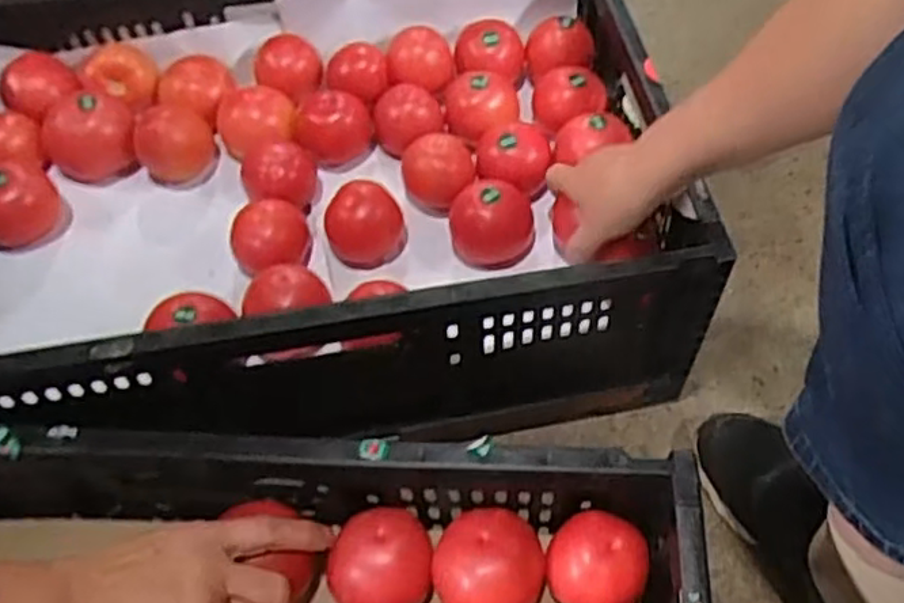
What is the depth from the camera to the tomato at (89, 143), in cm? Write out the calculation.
Opposite edges: (41, 137), (134, 137)
True size across the view ≈ 8.2 cm
Size in pixels = 134 - 41 = 93 px
Focal length ≈ 810 px
Depth = focal length * true size / size in pixels = 810 * 8.2 / 93 = 71.4 cm
